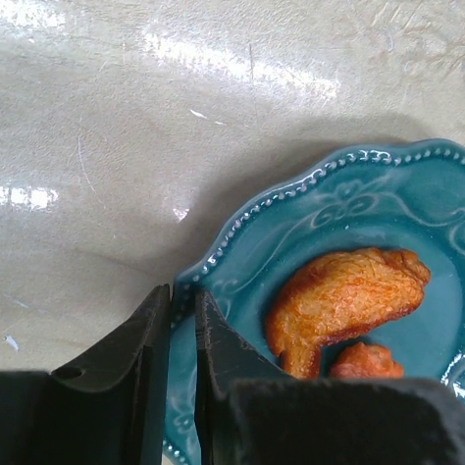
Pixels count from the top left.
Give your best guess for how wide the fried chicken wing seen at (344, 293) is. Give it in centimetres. 3.8
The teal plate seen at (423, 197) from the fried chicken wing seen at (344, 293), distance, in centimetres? 5.4
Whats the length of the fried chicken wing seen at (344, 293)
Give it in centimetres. 7.4
